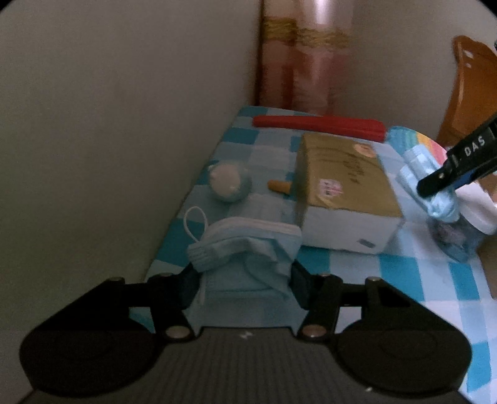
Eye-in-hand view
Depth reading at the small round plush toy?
Roughly 9.0 in from the viewpoint.

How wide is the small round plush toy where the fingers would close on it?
Maybe 1.7 in.

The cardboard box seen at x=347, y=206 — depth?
About 6.9 in.

